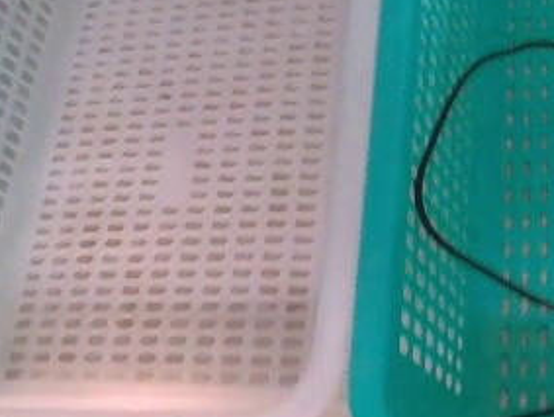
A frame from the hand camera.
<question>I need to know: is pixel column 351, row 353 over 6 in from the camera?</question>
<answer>yep</answer>
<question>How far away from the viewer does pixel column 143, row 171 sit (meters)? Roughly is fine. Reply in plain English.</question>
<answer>The range from the camera to pixel column 143, row 171 is 0.46 m.</answer>
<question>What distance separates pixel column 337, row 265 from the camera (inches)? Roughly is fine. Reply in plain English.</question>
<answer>The distance from the camera to pixel column 337, row 265 is 11 in.</answer>
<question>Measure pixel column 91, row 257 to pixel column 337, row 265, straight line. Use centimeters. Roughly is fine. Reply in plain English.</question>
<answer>The 3D distance between pixel column 91, row 257 and pixel column 337, row 265 comes to 20 cm.</answer>
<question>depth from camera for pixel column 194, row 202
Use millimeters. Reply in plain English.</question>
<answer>Pixel column 194, row 202 sits 440 mm from the camera.</answer>
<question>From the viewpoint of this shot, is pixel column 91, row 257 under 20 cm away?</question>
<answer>nope</answer>
